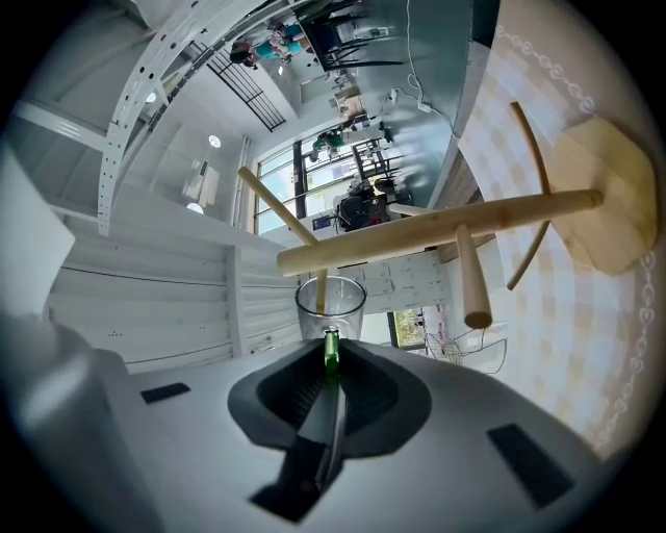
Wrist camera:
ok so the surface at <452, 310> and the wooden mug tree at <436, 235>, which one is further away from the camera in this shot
the surface at <452, 310>
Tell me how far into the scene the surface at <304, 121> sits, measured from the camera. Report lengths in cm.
around 445.3 cm
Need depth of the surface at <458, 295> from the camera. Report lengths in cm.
around 189.3 cm
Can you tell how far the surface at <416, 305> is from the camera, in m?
around 2.325 m
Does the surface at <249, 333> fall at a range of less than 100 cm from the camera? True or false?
false
